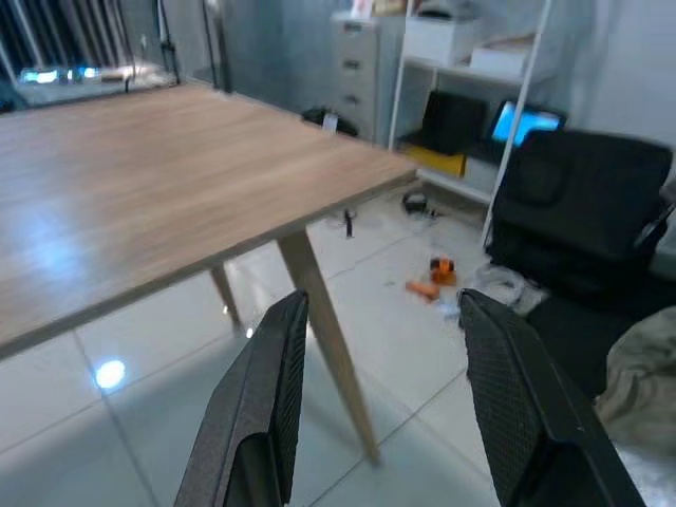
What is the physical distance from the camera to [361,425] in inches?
32.65

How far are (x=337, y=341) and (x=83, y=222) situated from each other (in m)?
0.395

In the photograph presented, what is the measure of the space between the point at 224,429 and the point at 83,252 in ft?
1.340

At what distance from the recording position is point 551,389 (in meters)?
0.068

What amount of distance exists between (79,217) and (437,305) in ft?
3.511

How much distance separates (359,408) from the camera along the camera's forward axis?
794 mm

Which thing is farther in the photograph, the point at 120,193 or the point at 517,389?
the point at 120,193

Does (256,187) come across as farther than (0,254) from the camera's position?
Yes

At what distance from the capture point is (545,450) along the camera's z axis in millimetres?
74

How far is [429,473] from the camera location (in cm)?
90.4

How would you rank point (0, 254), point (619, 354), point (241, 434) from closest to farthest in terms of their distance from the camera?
point (241, 434), point (0, 254), point (619, 354)

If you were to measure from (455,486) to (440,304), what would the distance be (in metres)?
0.555

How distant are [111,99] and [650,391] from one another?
1191 mm

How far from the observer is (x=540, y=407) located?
68 mm

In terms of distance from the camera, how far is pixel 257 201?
0.493 m

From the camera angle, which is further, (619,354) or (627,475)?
(619,354)

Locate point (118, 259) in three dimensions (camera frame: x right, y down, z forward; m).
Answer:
(-0.204, 0.010, 0.397)

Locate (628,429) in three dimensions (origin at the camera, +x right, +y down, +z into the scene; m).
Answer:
(0.508, 0.316, 0.744)

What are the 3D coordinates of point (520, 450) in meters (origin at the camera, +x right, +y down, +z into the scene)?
(0.033, 0.037, 0.078)

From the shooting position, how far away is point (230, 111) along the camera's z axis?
0.839 meters

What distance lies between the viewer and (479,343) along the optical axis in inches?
4.14

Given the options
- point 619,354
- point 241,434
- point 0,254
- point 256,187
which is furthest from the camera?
point 619,354

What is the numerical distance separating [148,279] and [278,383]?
337mm
